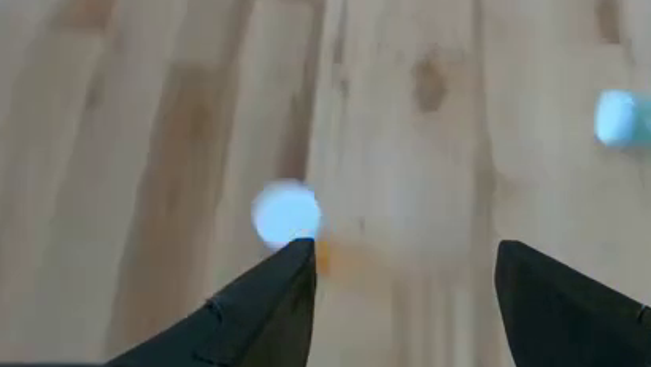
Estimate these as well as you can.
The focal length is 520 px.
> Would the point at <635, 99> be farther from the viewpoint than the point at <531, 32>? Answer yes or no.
no
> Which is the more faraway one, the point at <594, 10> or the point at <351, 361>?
point at <594, 10>
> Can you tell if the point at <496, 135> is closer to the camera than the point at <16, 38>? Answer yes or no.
yes
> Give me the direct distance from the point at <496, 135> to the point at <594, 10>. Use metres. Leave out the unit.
0.106
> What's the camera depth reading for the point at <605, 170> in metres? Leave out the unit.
0.260
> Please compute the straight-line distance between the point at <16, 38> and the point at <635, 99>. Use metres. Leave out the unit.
0.352
